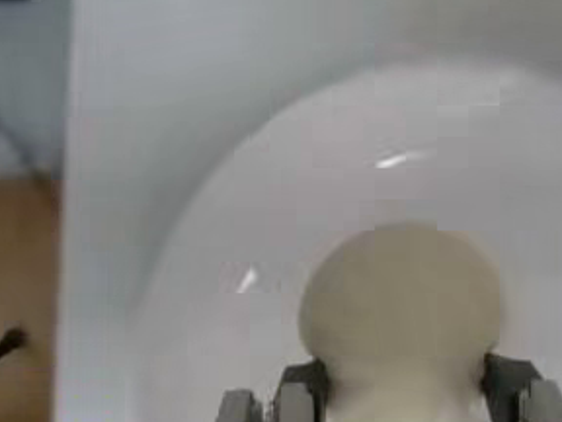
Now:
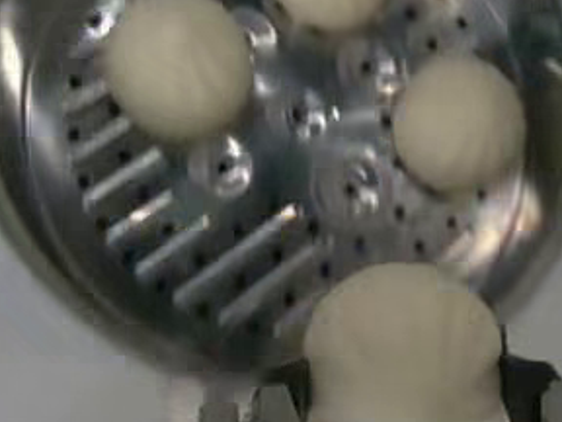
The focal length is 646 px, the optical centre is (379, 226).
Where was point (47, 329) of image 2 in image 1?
out of view
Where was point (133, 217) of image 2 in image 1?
out of view
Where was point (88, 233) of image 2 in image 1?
out of view
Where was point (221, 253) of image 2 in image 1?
out of view
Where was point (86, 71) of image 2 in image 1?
out of view
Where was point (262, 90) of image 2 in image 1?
out of view
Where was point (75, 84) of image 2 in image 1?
out of view
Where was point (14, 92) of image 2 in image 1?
out of view
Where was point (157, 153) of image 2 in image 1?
out of view
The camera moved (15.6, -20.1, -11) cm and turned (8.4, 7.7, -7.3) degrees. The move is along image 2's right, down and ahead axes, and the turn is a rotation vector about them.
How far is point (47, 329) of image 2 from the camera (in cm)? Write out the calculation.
Match in image 1: out of view, so can't triangulate
Depth ≈ 46.0 cm
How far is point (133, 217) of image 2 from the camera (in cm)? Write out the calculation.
Match in image 1: out of view, so can't triangulate
Depth ≈ 33.9 cm
